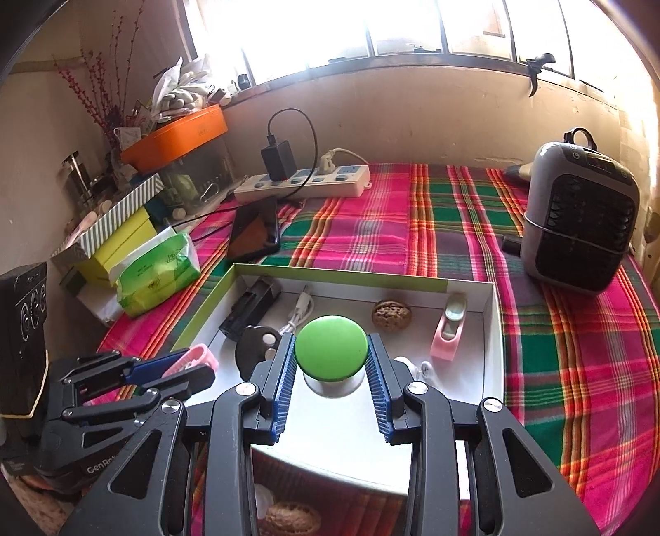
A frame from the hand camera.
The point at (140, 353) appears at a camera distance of 9.2 in.
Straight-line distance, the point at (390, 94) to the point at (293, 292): 16.2 in.
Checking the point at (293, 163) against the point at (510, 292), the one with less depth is the point at (510, 292).
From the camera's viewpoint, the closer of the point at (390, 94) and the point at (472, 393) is the point at (472, 393).
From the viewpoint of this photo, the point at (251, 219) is 14.7 in away.
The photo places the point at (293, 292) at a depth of 9.5 in.
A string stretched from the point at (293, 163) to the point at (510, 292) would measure 15.8 in.
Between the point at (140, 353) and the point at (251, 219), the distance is 10.0 in.
